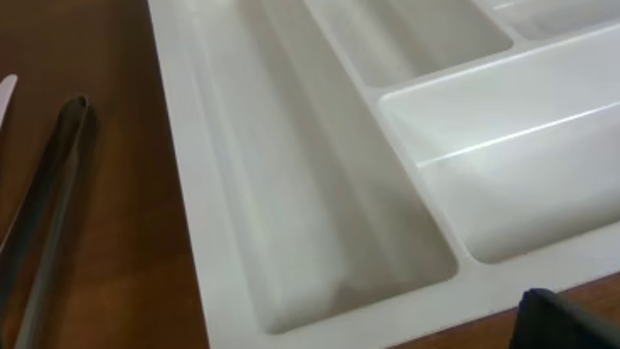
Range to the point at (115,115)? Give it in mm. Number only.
341
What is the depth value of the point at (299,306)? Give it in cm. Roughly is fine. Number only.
24
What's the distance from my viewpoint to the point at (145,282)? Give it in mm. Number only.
260
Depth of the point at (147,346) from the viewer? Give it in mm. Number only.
240
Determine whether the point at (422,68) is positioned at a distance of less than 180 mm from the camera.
Nope
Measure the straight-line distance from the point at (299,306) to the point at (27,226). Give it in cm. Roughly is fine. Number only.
16
